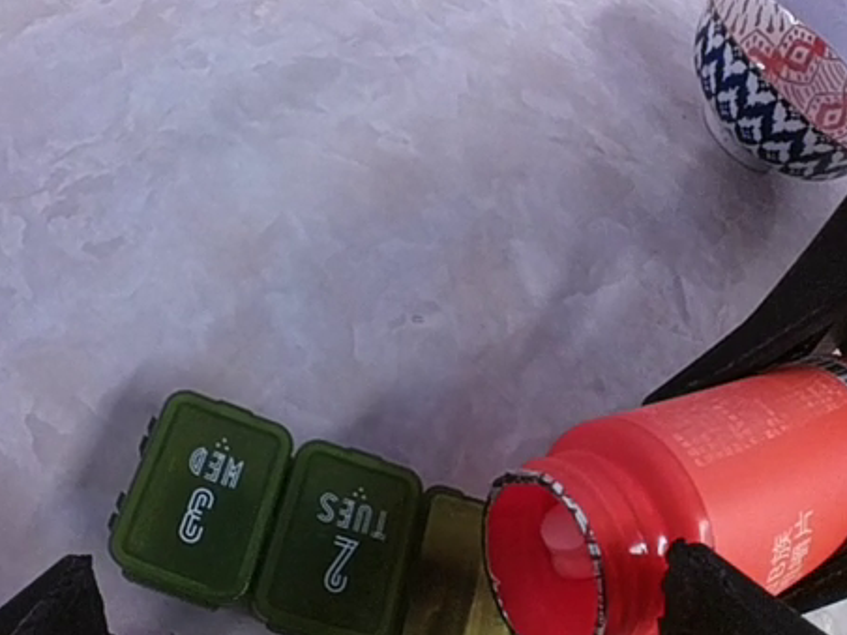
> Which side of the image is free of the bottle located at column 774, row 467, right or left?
Left
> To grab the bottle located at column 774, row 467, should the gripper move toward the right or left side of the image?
Right
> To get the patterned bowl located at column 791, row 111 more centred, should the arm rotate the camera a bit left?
No
